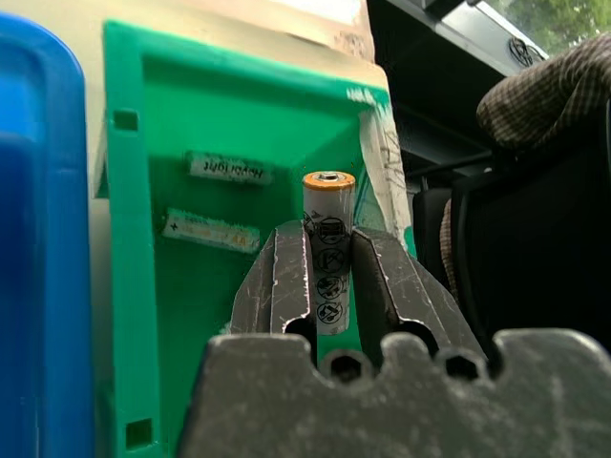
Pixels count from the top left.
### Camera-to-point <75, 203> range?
0.118 metres

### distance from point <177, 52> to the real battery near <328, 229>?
0.088 metres

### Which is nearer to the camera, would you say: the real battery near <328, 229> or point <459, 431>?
Point <459, 431>

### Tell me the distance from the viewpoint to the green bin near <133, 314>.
0.106 metres

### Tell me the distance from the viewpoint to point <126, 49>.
0.123 metres

